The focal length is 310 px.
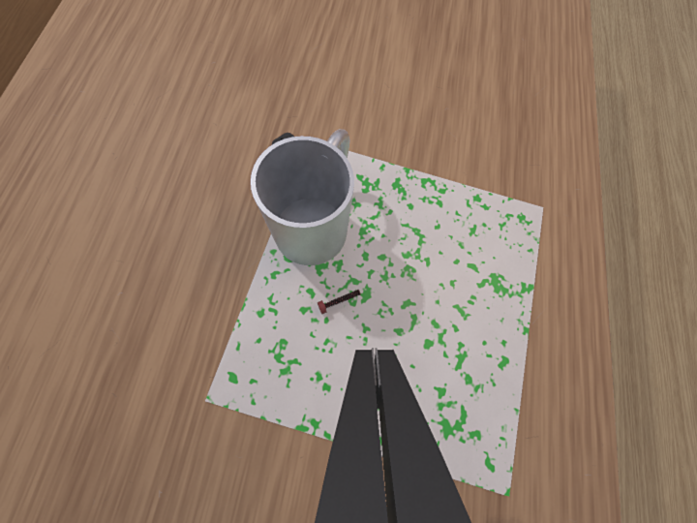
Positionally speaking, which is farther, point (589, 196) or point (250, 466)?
point (589, 196)

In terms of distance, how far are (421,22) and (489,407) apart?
0.435m

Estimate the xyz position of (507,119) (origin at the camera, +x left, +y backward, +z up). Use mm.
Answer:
(-179, -352, 159)

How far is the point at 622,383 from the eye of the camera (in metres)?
0.870

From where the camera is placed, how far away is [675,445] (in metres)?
0.833

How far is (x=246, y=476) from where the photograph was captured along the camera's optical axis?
0.787ft

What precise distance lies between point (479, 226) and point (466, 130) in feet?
0.374

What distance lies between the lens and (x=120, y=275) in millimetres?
277

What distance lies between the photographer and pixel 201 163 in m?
0.313

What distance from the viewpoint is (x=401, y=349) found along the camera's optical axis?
0.272 m

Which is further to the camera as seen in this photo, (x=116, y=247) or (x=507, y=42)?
(x=507, y=42)

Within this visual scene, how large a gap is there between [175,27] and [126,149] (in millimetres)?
166

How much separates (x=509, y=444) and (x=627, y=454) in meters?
0.895

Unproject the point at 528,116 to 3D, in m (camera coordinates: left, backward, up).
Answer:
(-0.203, -0.354, 0.164)

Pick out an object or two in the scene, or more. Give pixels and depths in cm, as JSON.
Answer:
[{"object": "mug", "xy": [306, 196], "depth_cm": 29.8}, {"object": "bolt", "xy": [337, 300], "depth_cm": 27.3}]

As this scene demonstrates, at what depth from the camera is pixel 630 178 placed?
3.496ft

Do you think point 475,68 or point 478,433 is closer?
point 478,433

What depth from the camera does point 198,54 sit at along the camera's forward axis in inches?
13.82
